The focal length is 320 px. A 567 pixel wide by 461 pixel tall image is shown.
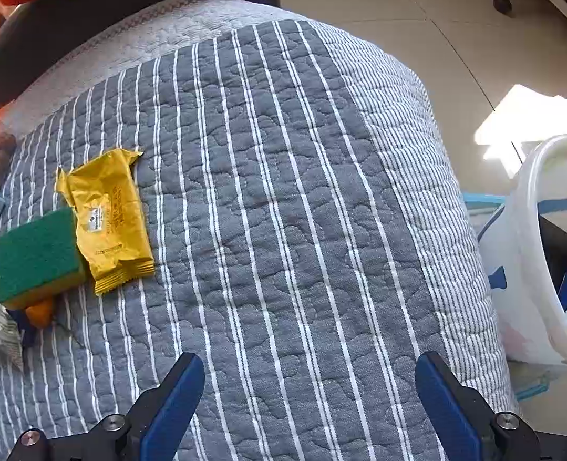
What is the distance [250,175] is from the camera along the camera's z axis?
0.774 ft

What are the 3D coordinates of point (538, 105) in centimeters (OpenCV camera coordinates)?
(57.5, -31.4, 53.9)

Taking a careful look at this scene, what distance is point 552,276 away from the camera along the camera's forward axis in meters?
0.236

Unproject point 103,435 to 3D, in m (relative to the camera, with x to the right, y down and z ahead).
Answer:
(-0.048, 0.050, 0.062)

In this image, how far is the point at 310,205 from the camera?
0.717 feet

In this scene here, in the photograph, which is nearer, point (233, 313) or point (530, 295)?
point (530, 295)

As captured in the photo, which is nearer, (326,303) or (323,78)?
(326,303)

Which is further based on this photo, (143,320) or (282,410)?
(143,320)

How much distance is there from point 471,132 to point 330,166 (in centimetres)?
47.0

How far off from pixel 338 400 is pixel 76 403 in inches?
8.21

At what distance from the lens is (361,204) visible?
0.213 m

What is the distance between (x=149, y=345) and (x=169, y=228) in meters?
0.086

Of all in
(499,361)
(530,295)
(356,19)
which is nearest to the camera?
(530,295)

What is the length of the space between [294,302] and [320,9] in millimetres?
830

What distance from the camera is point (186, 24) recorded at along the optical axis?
0.320 meters

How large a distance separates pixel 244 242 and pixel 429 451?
0.601 feet

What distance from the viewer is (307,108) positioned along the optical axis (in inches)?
9.75

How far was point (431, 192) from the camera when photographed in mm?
210

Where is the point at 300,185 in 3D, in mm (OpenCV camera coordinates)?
(11, -32, 225)

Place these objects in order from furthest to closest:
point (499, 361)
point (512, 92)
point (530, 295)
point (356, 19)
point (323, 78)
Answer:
point (356, 19) > point (512, 92) > point (323, 78) > point (499, 361) > point (530, 295)

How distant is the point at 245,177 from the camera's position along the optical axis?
0.776 ft

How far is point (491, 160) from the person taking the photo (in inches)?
19.97

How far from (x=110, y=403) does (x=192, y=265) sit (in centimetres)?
12.6
